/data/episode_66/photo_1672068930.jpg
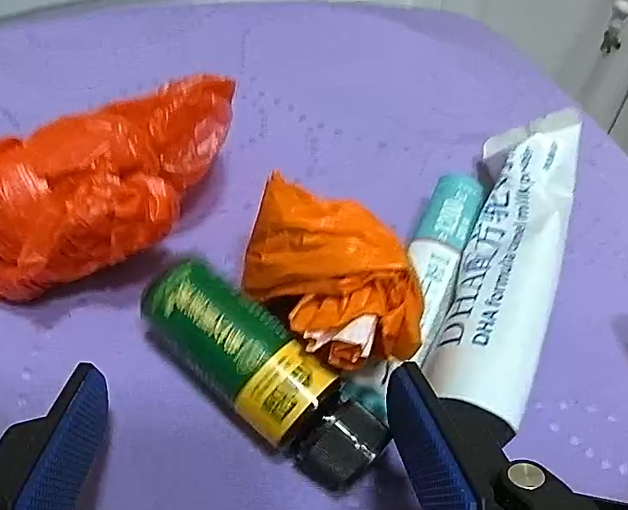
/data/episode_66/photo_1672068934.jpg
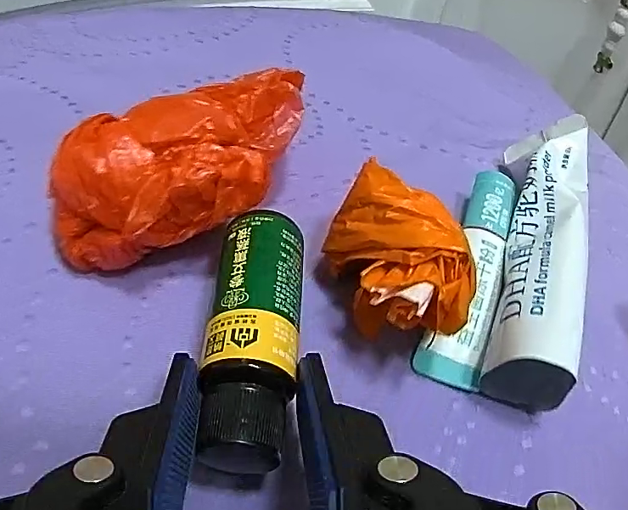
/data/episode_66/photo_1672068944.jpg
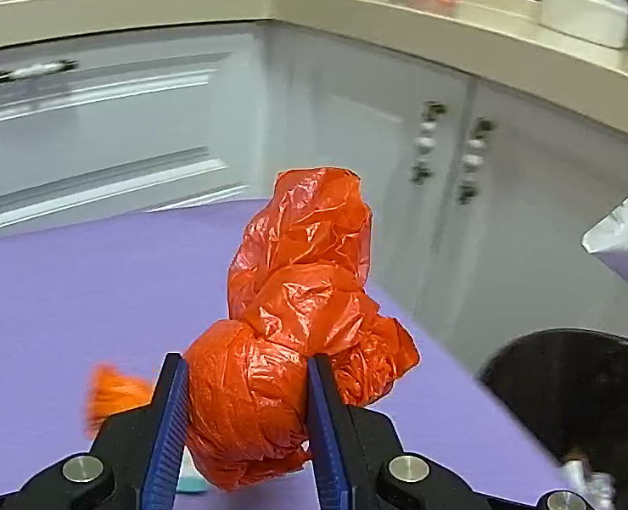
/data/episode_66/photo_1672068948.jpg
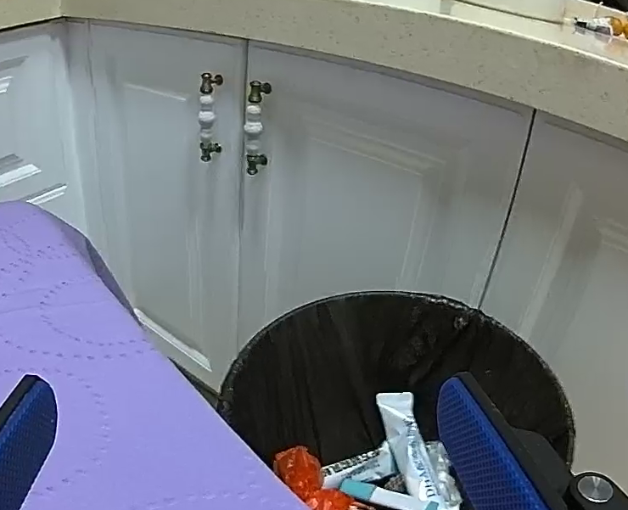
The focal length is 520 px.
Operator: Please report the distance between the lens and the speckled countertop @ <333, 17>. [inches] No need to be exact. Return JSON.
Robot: {"estimate_in": 19}
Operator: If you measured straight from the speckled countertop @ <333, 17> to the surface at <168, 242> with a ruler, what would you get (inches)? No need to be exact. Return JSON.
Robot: {"estimate_in": 19}
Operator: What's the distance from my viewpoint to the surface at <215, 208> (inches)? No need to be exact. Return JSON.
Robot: {"estimate_in": 29}
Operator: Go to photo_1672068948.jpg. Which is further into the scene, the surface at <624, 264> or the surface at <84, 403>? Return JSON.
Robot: {"estimate": "surface at <624, 264>"}
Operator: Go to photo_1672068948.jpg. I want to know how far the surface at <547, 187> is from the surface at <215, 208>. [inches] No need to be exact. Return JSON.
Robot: {"estimate_in": 18}
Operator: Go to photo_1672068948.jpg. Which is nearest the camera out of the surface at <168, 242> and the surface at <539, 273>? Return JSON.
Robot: {"estimate": "surface at <539, 273>"}
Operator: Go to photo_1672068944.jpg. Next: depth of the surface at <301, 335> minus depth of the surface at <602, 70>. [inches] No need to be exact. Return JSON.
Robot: {"estimate_in": -14}
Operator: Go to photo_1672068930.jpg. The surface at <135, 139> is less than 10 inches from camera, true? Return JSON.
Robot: {"estimate": true}
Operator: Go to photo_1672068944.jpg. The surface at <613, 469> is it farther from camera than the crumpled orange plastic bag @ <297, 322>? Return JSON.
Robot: {"estimate": true}
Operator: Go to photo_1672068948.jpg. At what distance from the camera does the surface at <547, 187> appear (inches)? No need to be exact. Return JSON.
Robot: {"estimate_in": 18}
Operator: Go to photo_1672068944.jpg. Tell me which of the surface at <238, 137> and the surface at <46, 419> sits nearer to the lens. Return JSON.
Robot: {"estimate": "surface at <46, 419>"}
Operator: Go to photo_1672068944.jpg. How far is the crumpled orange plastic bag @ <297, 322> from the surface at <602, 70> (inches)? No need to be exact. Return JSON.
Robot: {"estimate_in": 20}
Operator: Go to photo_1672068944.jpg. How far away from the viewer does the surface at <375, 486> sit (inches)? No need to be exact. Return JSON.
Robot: {"estimate_in": 3}
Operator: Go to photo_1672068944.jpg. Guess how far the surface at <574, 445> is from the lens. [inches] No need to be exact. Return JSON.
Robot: {"estimate_in": 20}
